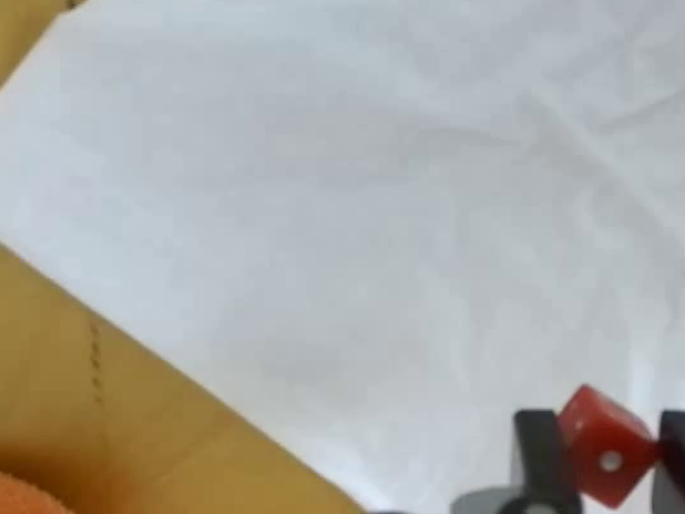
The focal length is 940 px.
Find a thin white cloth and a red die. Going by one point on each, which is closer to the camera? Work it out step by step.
Thin white cloth: pixel (455, 160), depth ≈ 21.4 cm
Red die: pixel (602, 430), depth ≈ 16.6 cm
Depths: 16.6 < 21.4
Closer: red die
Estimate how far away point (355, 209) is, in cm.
21.7
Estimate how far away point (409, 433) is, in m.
0.245
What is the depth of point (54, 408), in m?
0.234
